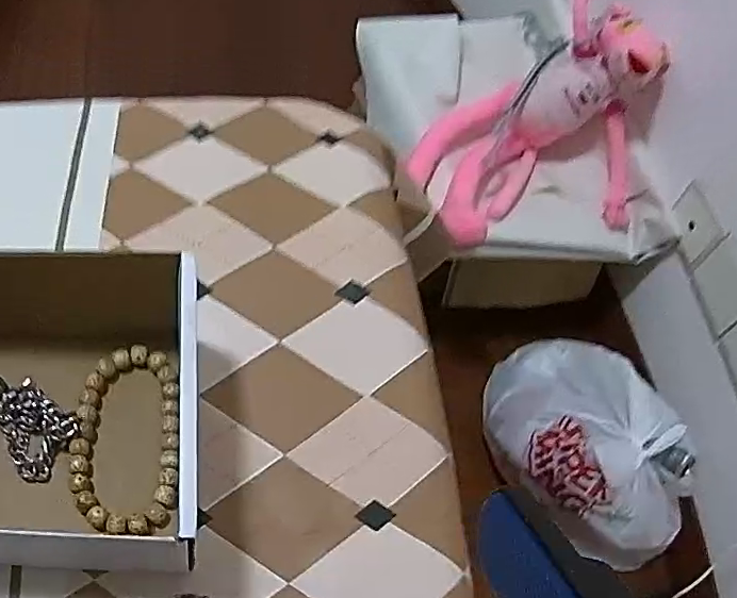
Input: How far is the spot at pixel x=123, y=382 from me, looking through this camera?
A. 19.9 inches
B. 6.6 inches
C. 34.3 inches
D. 11.5 inches
Output: D
Input: Estimate the camera's range to the spot at pixel x=21, y=72.
A. 40.0 inches
B. 84.2 inches
C. 177.2 inches
Output: A
Input: How far would I have to move to get from the spot at pixel x=350, y=56 to the spot at pixel x=21, y=72 in a straight line?
A. 92.8 inches
B. 24.6 inches
C. 12.6 inches
D. 47.8 inches
Output: B
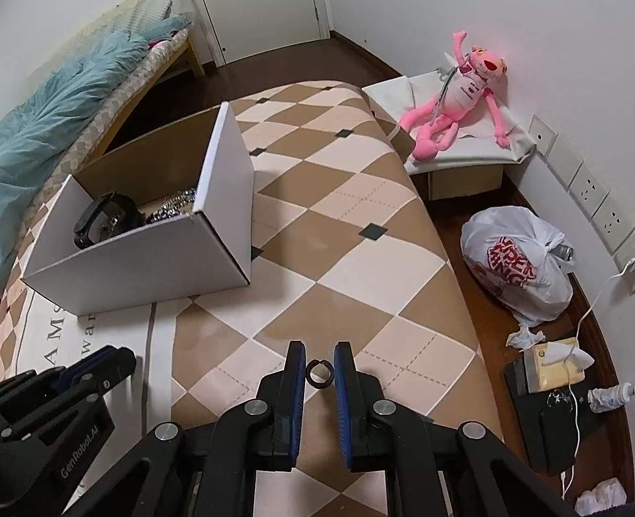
Input: How far is the spot at pixel x=418, y=391 from me, looking through this camera?
A. 21.2 inches
B. 43.3 inches
C. 10.4 inches
D. 5.1 inches
Output: D
Input: Estimate the camera's range to the spot at pixel x=287, y=72.
A. 98.9 inches
B. 35.0 inches
C. 58.8 inches
D. 166.4 inches
Output: C
Input: How far would I have to move to get from the spot at pixel x=287, y=64 to the spot at pixel x=418, y=391 in a straight line?
A. 78.6 inches
B. 305.3 inches
C. 154.9 inches
D. 39.9 inches
Output: A
